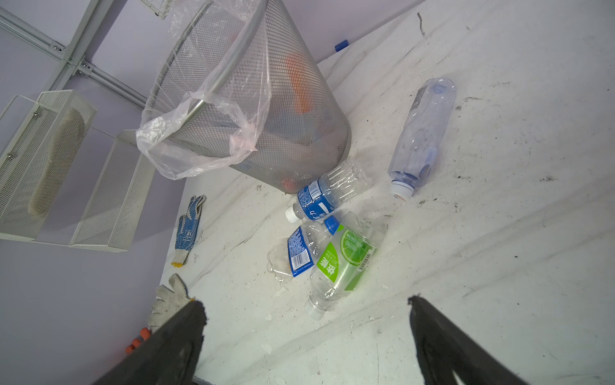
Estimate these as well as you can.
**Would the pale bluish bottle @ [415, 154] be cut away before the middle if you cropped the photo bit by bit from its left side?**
no

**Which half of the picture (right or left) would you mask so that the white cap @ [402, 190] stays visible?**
left

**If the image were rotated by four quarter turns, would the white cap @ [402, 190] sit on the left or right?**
right

